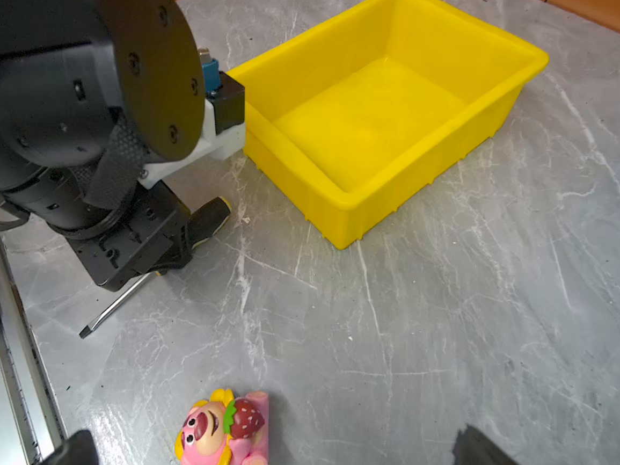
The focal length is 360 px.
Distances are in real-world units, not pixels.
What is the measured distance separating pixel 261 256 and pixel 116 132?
0.202 m

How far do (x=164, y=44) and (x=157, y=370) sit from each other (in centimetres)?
21.7

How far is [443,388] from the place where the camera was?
0.259 m

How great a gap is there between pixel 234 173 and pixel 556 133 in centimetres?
32.8

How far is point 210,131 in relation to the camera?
0.241 meters

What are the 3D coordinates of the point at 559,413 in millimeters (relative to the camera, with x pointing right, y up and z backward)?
(162, -112, -253)

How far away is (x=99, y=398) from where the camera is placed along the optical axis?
0.818 feet

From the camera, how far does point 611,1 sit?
0.511 metres

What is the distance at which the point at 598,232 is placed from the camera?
32.9 cm

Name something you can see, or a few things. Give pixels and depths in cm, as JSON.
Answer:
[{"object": "pink bear toy", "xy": [224, 437], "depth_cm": 21.0}]

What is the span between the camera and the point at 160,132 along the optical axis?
130 millimetres

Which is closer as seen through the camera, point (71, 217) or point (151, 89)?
point (151, 89)

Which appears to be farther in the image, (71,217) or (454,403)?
(454,403)

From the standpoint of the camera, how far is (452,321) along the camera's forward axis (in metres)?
0.285

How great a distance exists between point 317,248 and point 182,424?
0.165m

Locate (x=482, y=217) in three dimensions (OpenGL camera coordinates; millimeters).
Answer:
(150, 12, -337)

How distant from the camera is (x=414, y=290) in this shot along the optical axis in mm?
299
